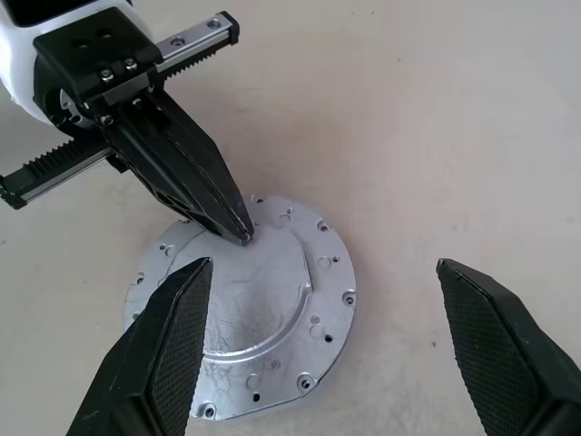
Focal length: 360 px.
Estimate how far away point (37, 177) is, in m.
0.137
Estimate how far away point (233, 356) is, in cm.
12.9
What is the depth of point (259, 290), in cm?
13.9
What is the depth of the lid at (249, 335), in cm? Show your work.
True size ≈ 6.7 cm
Endpoints: (219, 237), (272, 407)
Size in pixels = √((272 − 219)² + (407 − 237)²) = 178 px
Depth = focal length × true size / size in pixels = 360 × 6.7 / 178 = 13.6 cm
